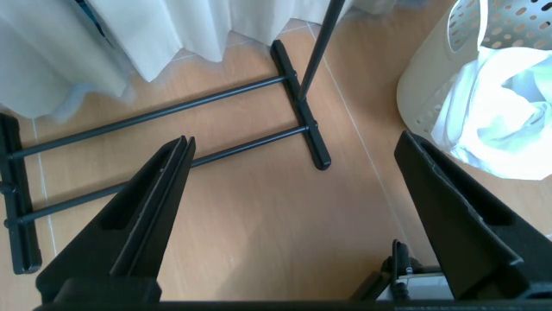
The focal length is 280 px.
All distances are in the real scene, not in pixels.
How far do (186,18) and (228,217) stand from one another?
0.49 m

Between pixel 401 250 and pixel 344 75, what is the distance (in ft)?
1.80

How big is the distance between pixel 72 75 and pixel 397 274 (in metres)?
0.87

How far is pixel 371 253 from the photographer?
28.70 inches

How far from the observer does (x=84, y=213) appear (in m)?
0.70

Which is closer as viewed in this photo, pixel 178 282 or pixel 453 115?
pixel 453 115

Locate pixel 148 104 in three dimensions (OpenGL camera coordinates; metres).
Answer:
(-0.351, 0.143, -0.790)

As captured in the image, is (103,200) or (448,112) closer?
(448,112)

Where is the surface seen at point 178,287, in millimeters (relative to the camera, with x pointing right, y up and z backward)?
(-229, -317, -671)

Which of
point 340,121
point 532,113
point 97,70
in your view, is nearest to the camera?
point 532,113

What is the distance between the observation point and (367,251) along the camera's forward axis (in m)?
0.73

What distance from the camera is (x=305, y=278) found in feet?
2.29

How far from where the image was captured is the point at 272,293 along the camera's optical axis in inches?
26.93

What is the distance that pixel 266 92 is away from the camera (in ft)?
2.72

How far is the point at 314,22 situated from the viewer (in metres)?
0.88

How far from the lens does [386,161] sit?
803 millimetres

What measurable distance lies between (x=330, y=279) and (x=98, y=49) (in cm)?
76.2

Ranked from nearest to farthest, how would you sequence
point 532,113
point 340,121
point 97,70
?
point 532,113
point 97,70
point 340,121

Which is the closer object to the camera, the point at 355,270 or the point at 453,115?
the point at 453,115

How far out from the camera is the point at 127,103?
0.79 meters

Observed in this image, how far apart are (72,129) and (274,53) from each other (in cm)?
60.1

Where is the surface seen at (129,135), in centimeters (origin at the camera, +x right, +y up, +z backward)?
(-39.1, 5.4, -76.3)

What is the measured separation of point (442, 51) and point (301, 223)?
20.00 inches
